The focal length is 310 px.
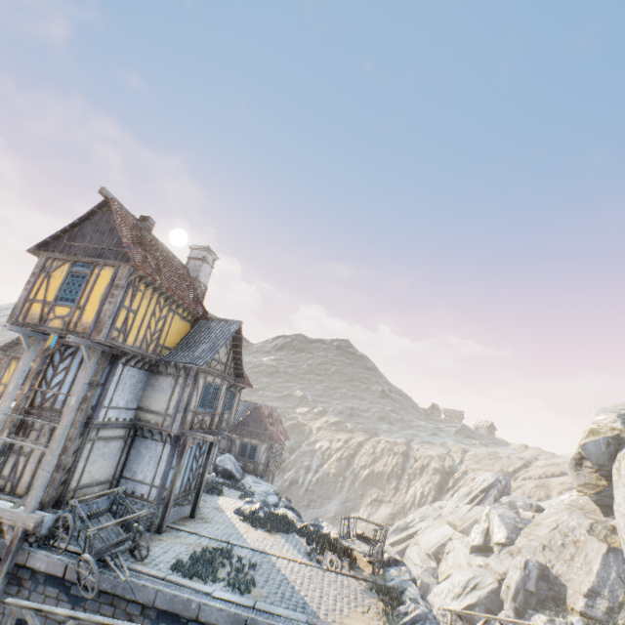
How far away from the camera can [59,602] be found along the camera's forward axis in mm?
9828

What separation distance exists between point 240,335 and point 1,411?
9.95 meters

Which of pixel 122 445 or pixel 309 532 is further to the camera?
pixel 309 532

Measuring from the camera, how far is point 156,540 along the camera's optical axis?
41.3 feet

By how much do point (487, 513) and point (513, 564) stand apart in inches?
303

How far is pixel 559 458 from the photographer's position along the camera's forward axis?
200ft

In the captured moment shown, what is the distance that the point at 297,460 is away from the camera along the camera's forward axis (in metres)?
56.2

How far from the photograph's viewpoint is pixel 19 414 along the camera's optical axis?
12242 millimetres

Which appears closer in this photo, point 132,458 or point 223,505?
point 132,458

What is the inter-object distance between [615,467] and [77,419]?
3670 cm

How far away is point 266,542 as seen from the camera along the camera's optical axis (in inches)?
568

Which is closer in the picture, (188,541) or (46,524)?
(46,524)

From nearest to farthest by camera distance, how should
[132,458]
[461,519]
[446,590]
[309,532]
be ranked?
[132,458], [309,532], [446,590], [461,519]

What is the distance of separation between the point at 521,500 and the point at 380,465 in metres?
25.9

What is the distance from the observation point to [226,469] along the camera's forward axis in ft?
78.5

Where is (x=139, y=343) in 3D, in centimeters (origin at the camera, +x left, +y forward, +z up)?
(735, 1325, -130)

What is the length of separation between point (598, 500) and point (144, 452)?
35.5 meters

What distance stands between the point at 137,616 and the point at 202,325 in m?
11.6

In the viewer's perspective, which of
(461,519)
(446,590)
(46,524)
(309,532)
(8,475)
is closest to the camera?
(46,524)

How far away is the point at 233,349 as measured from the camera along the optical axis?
59.5 ft

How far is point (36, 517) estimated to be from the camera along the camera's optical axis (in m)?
10.3

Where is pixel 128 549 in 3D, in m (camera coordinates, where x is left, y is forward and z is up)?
(6.25, 10.61, -8.04)

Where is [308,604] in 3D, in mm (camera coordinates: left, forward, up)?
(145, 10336, -9641)
